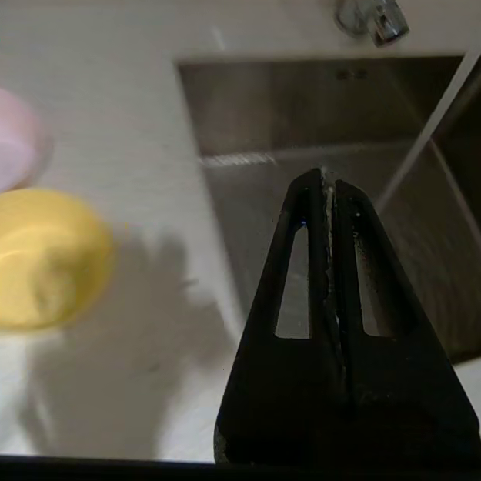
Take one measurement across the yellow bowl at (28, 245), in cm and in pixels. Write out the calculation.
Real size ~ 11.2 cm
Edge pixels: (28, 188), (28, 329)
Apparent size = 329 - 188 = 141 px
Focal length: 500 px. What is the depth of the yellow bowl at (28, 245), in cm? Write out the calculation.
Depth = focal length * real size / apparent size = 500 * 11.2 / 141 = 39.7 cm
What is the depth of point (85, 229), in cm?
41.6
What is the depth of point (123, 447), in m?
0.374
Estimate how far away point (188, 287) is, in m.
0.448
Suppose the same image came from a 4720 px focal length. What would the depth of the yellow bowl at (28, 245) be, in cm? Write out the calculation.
Depth = focal length * real size / apparent size = 4720 * 11.2 / 141 = 374.9 cm
